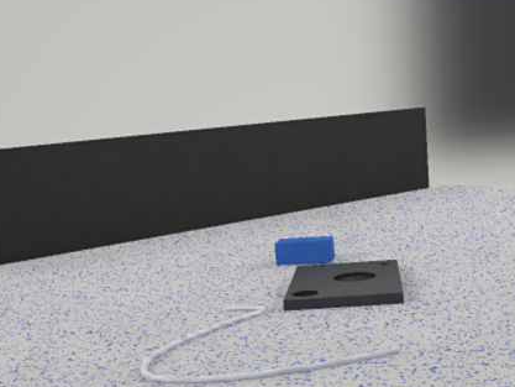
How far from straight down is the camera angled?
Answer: Around 84 degrees.
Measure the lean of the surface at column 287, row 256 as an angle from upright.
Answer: Around 0 degrees.
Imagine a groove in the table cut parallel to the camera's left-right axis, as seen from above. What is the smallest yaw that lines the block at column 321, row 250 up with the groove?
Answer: Around 12 degrees.
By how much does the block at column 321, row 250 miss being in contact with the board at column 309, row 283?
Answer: Around 4.9cm.
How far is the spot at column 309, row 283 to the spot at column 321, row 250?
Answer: Around 13.3cm.
